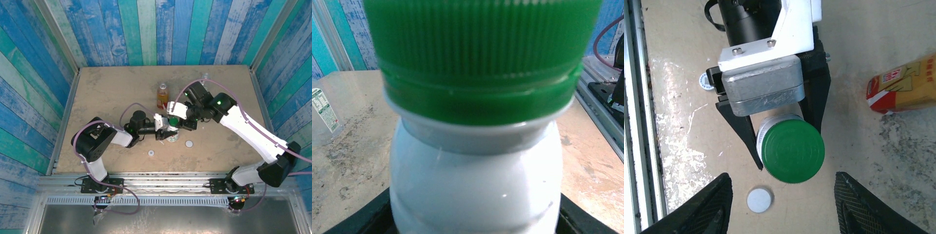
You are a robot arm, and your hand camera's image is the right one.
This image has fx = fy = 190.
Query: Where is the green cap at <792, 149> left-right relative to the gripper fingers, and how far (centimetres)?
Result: right: 0.5
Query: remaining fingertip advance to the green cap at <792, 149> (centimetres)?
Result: 1.8
